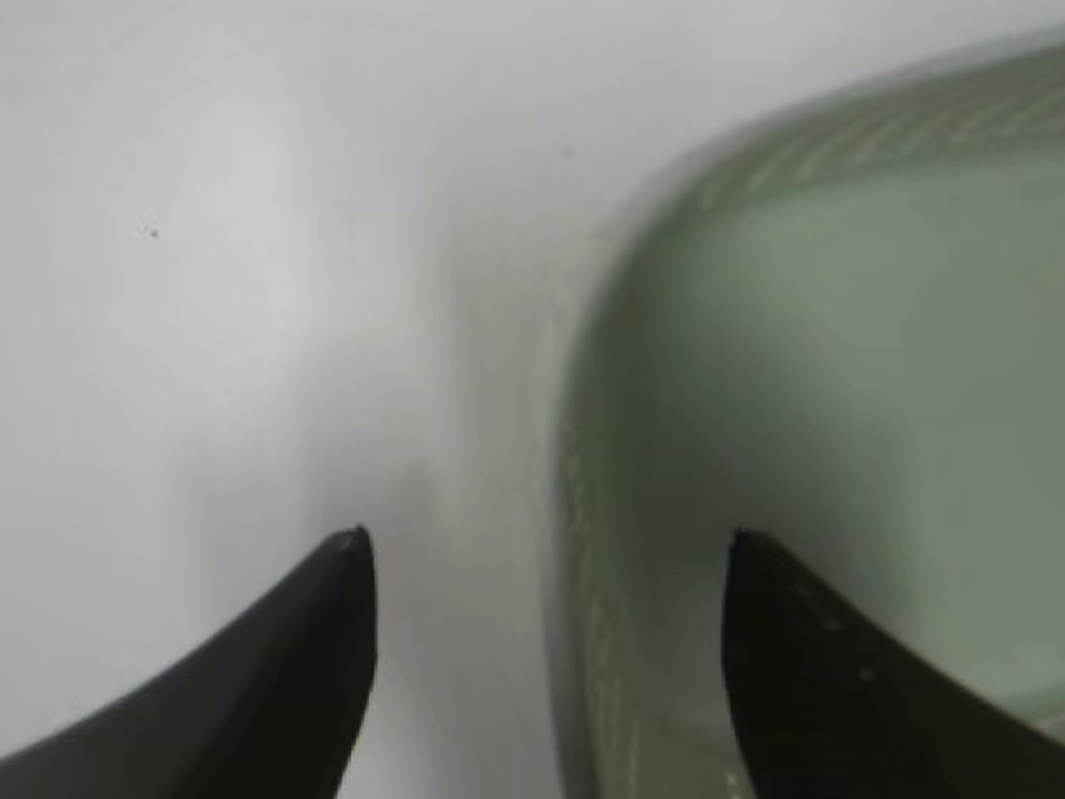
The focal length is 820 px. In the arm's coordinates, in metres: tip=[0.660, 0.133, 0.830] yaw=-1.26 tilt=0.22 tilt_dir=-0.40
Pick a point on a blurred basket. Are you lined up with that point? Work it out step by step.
Blurred basket: at (832, 365)
Spot straight below the gripper: (514, 491)
Error right in the picture ~ 0.062 m
Error up in the picture ~ 0.025 m
Picture right, in the arm's axes = (cos(yaw), sin(yaw)) = (cos(-1.26), sin(-1.26)) = (0.306, -0.952)
Picture up, in the arm's axes = (-sin(yaw), cos(yaw)) = (0.952, 0.306)
Move = error right * picture right + error up * picture up = 0.062 * (0.306, -0.952) + 0.025 * (0.952, 0.306) = (0.043, -0.051) m
Target = tip + move = (0.660, 0.133) + (0.043, -0.051) = (0.703, 0.082) m
Distance to move = sqrt(0.043**2 + (-0.051)**2) = 0.067 m
Lined up (within 0.02 m)? 0.067 >= 0.02, so no
